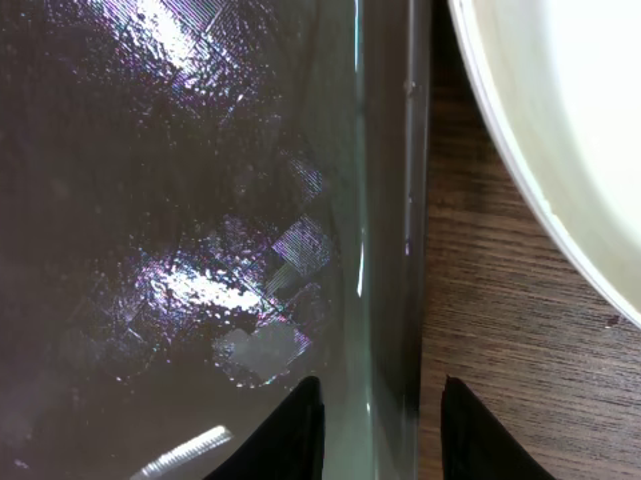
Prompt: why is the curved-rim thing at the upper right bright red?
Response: It isn't red, it's white.

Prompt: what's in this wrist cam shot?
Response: A close-up of a glossy, smudged dark panel with a rounded clear edge lying on dark wood grain, with part of a white curved-rim object at upper right and two black gripper tips at the bottom.

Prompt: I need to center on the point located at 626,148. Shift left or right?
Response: right

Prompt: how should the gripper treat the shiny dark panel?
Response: Gently, by its edge, without scraping the surface.

